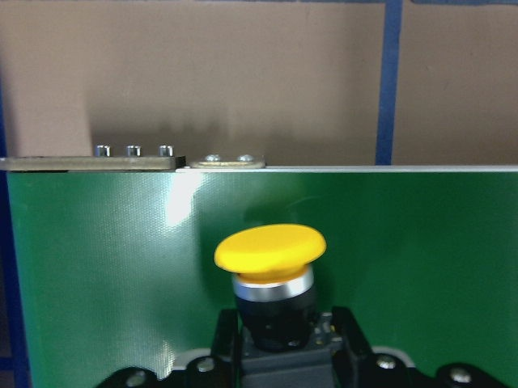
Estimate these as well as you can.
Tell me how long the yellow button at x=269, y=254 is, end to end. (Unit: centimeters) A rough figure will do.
4 centimeters

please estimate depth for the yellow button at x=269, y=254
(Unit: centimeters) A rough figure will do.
13 centimeters

